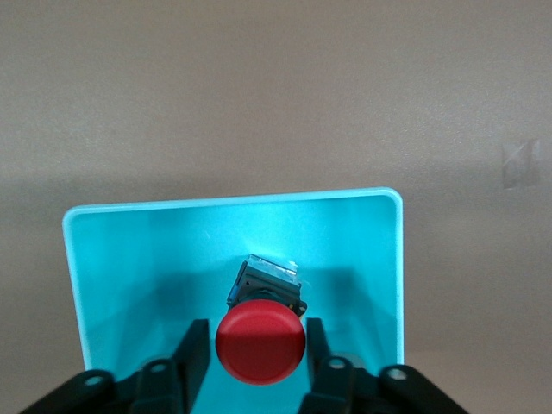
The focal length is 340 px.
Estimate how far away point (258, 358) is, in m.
0.145
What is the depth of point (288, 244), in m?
0.224
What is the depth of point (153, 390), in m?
0.100
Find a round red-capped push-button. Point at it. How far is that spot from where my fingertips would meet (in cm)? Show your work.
Where the fingertips would meet: pixel (257, 337), depth: about 16.4 cm
Round red-capped push-button: pixel (261, 334), depth: about 14.5 cm
Forward = object depth - fingertip depth = 14.5 - 16.4 = -1.9 cm
Right of the fingertips: about 0.3 cm
Down from the fingertips: about -0.8 cm
Distance = sqrt(forward^2 + right^2 + down^2) = sqrt((-1.9)^2 + 0.3^2 + (-0.8)^2) = 2.1 cm
